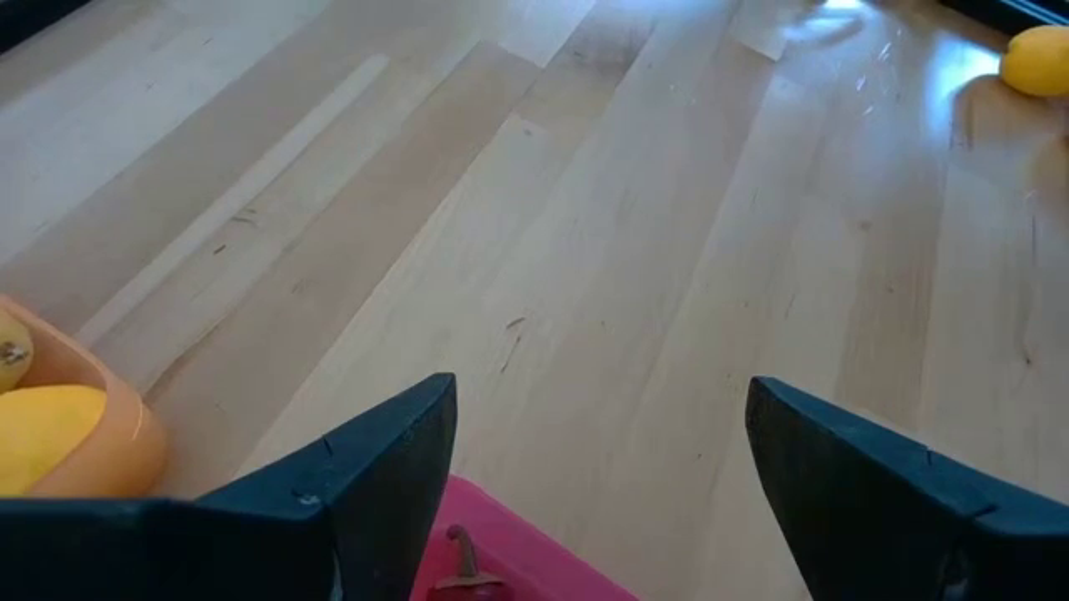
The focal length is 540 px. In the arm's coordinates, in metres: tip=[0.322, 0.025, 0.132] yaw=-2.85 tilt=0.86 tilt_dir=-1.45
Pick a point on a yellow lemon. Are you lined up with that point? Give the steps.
Yellow lemon: at (50, 414)
Spot straight below the gripper: (496, 505)
Error right in the image: about -0.149 m
Error up in the image: about 0.014 m
Image right, in the arm's axes = (cos(yaw), sin(yaw)) = (cos(-2.85), sin(-2.85)) = (-0.958, -0.287)
Image up, in the arm's axes = (-sin(yaw), cos(yaw)) = (0.287, -0.958)
Move = error right * image right + error up * image up = -0.149 * (-0.958, -0.287) + 0.014 * (0.287, -0.958) = (0.147, 0.029) m
Target = tip + move = (0.322, 0.025) + (0.147, 0.029) = (0.469, 0.054) m
Length of the move = sqrt(0.147^2 + 0.029^2) = 0.150 m
Lined up (within 0.02 m)? 0.150 >= 0.02, so no
